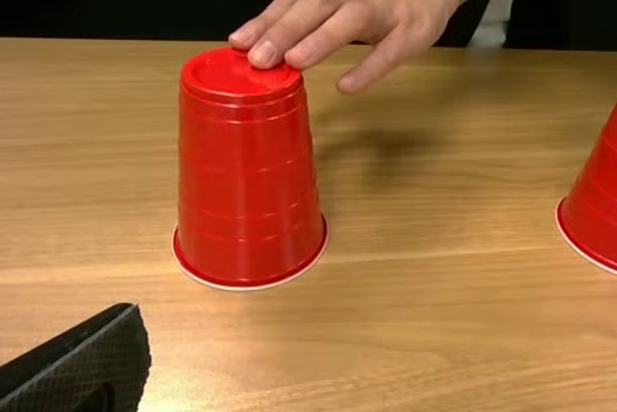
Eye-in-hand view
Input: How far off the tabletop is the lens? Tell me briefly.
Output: The lens's height over the tabletop is 229 millimetres.
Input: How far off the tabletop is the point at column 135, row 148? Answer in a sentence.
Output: Relative to the tabletop, the height of the point at column 135, row 148 is 0 millimetres.
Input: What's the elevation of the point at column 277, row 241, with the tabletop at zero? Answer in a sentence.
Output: Measured up from the tabletop, the point at column 277, row 241 is at 28 millimetres.
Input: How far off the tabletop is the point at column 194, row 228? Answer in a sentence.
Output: Relative to the tabletop, the height of the point at column 194, row 228 is 31 millimetres.
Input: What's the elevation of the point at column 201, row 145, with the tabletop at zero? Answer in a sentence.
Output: Relative to the tabletop, the height of the point at column 201, row 145 is 85 millimetres.
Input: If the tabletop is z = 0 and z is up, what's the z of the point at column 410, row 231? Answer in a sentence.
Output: The point at column 410, row 231 is 0 millimetres above the tabletop.
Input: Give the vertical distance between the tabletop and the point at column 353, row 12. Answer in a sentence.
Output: Measured up from the tabletop, the point at column 353, row 12 is at 134 millimetres.
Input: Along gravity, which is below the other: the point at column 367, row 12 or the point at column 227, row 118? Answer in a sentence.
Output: Of the point at column 367, row 12 and the point at column 227, row 118, the point at column 227, row 118 is lower.
